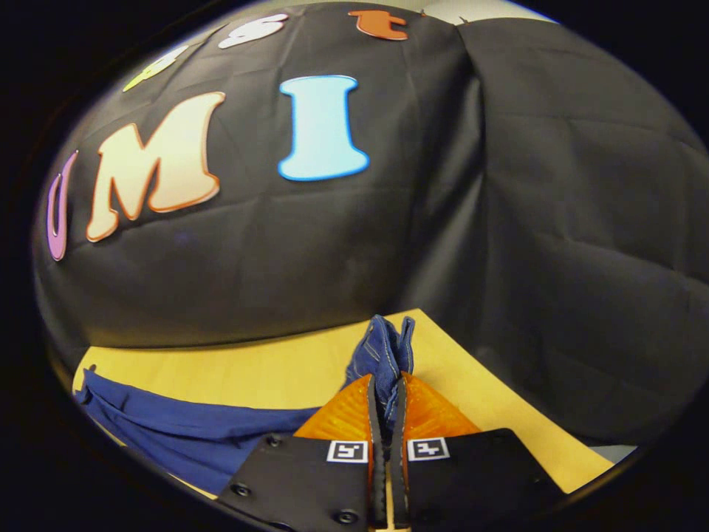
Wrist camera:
Distance, the spot at pixel (346, 264) to the spot at pixel (331, 357)? [mm] No need to be exact. Say it as you would aloud. Two hundred fifty millimetres.
Distance, the spot at pixel (444, 100) to the spot at pixel (456, 398)? [mm] No need to be exact. Say it as you would aloud. Seven hundred eighty-five millimetres.
Distance, the spot at pixel (255, 292) to the spot at pixel (349, 121)? [mm] No need to be exact. Say it as you would aloud. Four hundred ninety-three millimetres.
